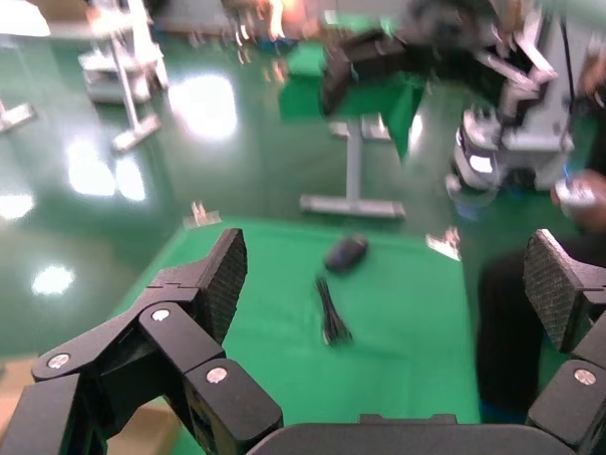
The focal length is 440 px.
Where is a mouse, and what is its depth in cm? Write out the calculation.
Position in the image: (345, 252)
Edges: (328, 270), (365, 238)
Size in the image = sqrt((365 - 328)**2 + (270 - 238)**2) = 49 px
Real size ~ 9.2 cm
Distance = focal length * real size / size in the image = 440 * 9.2 / 49 = 82.6 cm
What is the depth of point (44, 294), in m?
1.673
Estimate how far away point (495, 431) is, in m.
0.070
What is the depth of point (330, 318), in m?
0.680
